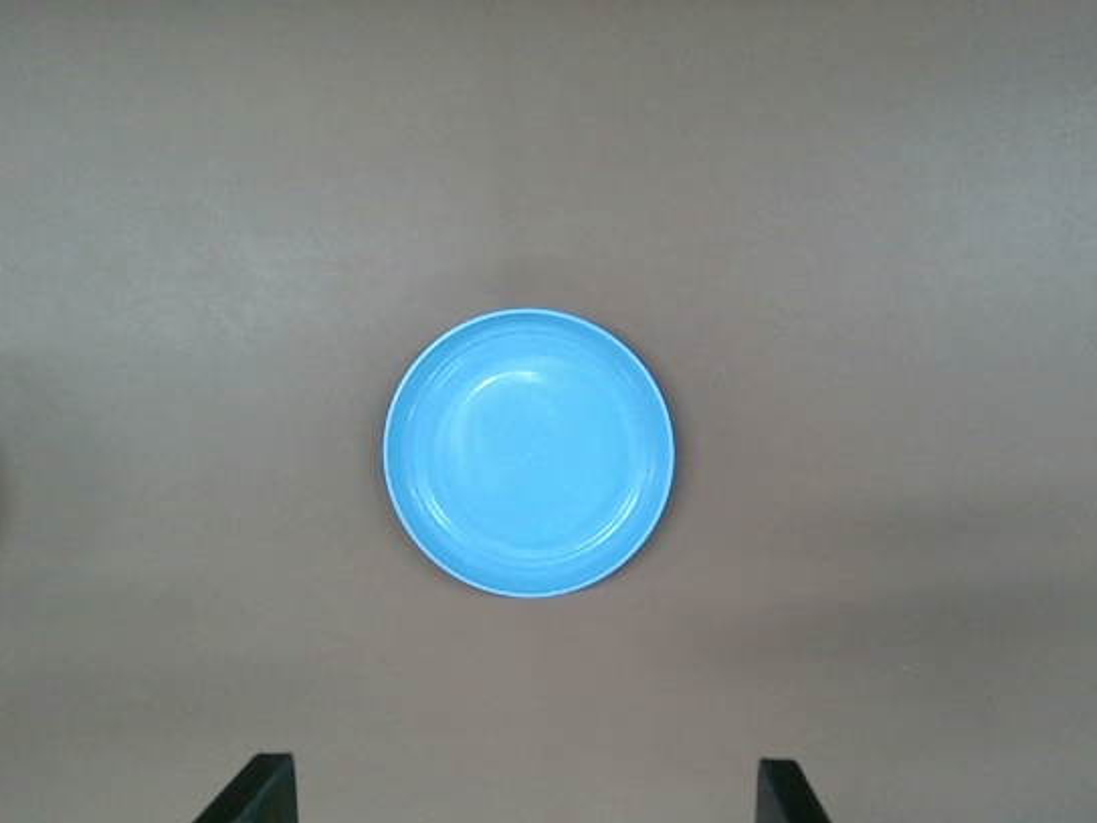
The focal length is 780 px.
the blue plate est. width: 0.199 m
